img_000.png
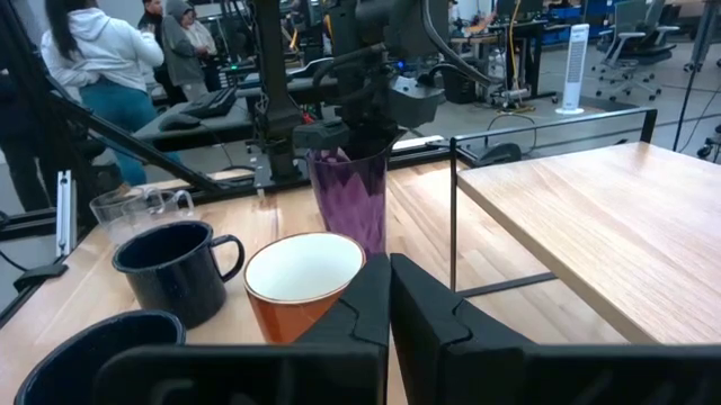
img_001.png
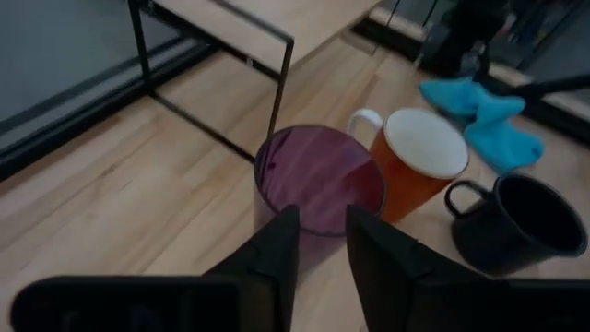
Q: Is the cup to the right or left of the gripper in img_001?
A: right
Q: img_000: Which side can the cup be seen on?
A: left
